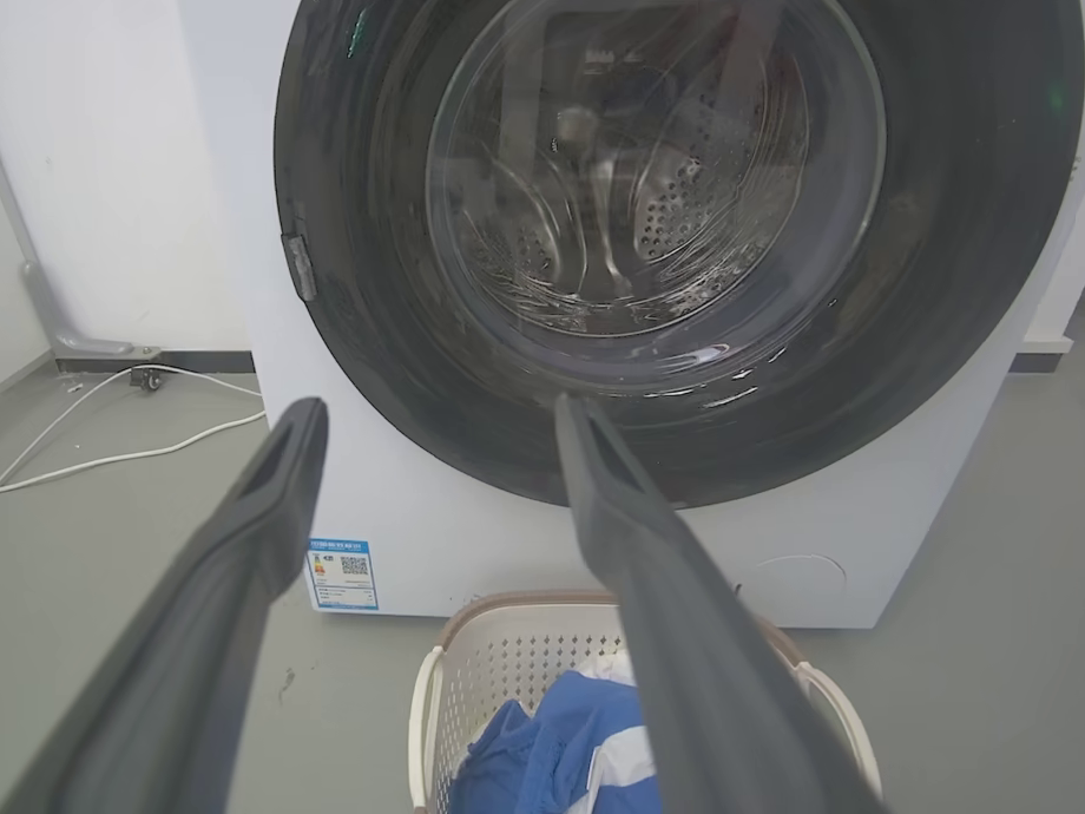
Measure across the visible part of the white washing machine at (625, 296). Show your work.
Physical size ≈ 59.2 cm
Opposite edges: (239, 296), (1038, 296)
Apparent size = 1038 - 239 = 799 px
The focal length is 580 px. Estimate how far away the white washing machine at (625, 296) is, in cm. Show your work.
Depth = focal length × physical size / apparent size = 580 × 59.2 / 799 = 43.0 cm
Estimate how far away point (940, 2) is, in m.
0.298
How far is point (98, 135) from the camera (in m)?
0.947
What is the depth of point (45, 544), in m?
0.787
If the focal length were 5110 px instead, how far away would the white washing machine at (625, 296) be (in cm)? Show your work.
Depth = focal length × physical size / apparent size = 5110 × 59.2 / 799 = 378.6 cm
